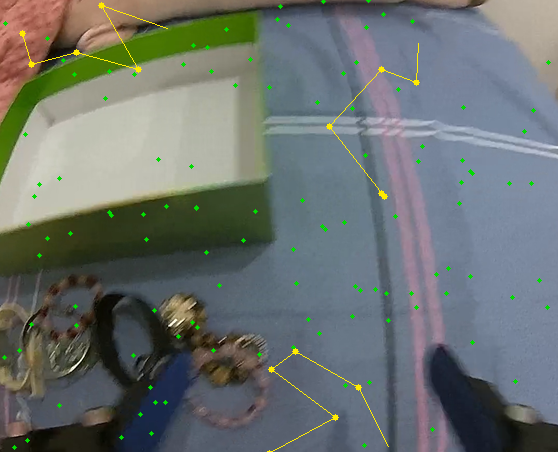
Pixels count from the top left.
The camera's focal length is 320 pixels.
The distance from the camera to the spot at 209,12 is 383 millimetres.
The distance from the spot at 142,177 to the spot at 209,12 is 296 millimetres.
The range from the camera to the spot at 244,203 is 180 millimetres.
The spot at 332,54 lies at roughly 333 millimetres from the camera.
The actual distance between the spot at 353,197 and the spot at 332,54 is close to 202 millimetres.
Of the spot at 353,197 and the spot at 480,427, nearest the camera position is the spot at 480,427.
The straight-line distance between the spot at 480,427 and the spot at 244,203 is 155 millimetres.
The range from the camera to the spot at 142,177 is 259 millimetres.
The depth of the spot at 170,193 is 162 millimetres.
